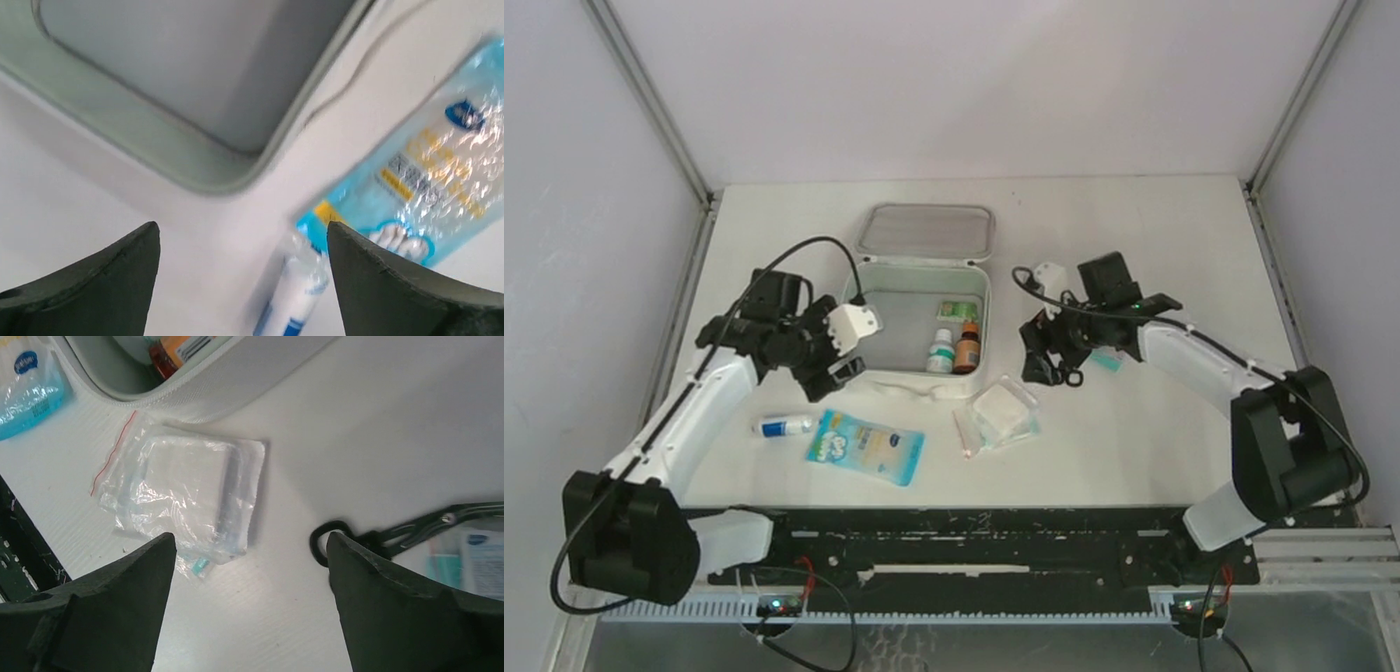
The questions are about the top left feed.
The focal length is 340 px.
With respect to the gripper tips, the lateral displacement of the blue packet at (453, 168) is 13 cm right.
Relative to the gripper, the blue-and-white tube at (293, 305) is on the right.
The along-axis distance from the fingertips to the blue packet at (453, 168) works out to 6 cm.
The gripper's remaining advance to be level with the blue-and-white tube at (293, 305) is 1 cm.
